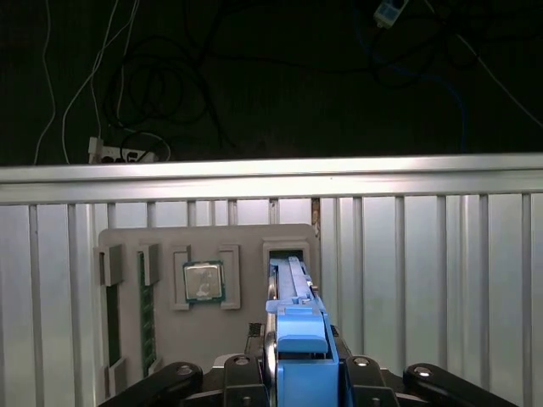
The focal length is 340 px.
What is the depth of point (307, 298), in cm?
15.6
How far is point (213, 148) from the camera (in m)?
1.166
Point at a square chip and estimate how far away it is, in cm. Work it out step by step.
Pixel: (204, 282)
Endpoints: (202, 262), (205, 301)
Size in pixels = sqrt((205 - 202)**2 + (301 - 262)**2) = 39 px
Actual size ~ 3.7 cm
Distance from the camera = focal length * actual size / size in pixels = 340 * 3.7 / 39 = 32.3 cm
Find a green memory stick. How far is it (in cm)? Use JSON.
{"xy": [146, 315], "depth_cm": 30.6}
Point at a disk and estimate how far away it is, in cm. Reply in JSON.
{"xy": [297, 315], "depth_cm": 12.9}
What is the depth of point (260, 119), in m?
1.160
